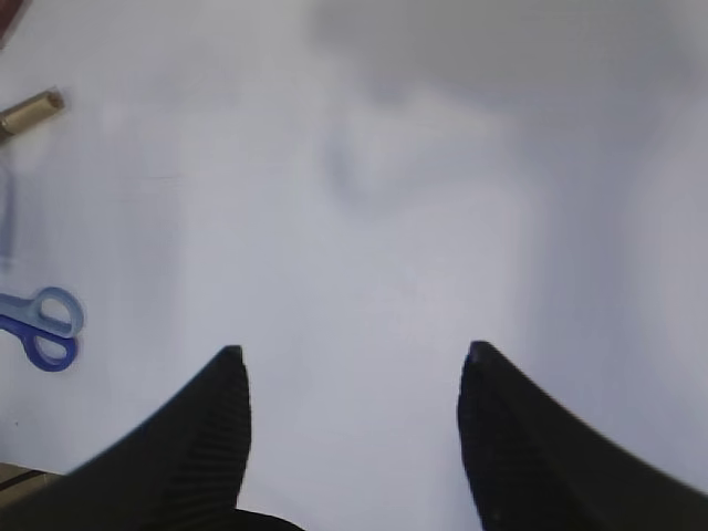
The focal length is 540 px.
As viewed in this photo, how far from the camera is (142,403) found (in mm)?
346

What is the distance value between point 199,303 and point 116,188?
0.082m

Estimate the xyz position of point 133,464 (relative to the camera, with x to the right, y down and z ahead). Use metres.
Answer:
(-0.030, 0.029, 0.074)

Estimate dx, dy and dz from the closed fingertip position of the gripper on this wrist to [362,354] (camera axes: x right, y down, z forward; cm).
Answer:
(0.5, 3.7, 18.9)

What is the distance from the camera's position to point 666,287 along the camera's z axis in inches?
10.70

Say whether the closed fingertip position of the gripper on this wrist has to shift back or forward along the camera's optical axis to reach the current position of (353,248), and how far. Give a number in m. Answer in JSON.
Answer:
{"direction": "forward", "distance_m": 0.177}

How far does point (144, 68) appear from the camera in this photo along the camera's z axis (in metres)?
0.300

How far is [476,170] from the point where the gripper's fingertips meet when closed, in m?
0.180

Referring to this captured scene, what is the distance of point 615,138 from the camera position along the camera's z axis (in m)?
0.262

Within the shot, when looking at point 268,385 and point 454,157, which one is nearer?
point 454,157

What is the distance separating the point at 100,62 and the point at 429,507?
317 millimetres

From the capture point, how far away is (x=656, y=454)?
0.953ft

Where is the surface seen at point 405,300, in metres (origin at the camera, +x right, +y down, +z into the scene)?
(0.027, 0.030, 0.299)

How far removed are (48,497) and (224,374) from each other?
0.038 meters

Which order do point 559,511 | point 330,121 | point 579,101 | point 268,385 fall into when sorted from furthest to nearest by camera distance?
point 268,385 > point 330,121 > point 579,101 > point 559,511

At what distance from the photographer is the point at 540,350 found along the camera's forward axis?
11.43 inches

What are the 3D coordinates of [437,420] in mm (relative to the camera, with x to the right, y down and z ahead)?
(46, 100, 310)

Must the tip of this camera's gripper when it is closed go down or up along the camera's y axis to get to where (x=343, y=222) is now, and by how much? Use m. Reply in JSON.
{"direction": "up", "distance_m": 0.038}

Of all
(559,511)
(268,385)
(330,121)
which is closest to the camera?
(559,511)

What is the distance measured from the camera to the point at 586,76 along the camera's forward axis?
0.259 metres

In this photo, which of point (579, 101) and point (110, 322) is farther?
point (110, 322)

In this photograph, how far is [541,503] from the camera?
0.253ft

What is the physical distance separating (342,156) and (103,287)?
170 millimetres

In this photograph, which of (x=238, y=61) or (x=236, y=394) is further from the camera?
(x=238, y=61)

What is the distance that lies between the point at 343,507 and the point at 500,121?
0.244 metres

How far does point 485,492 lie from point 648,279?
8.28 inches

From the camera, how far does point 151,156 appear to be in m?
0.310
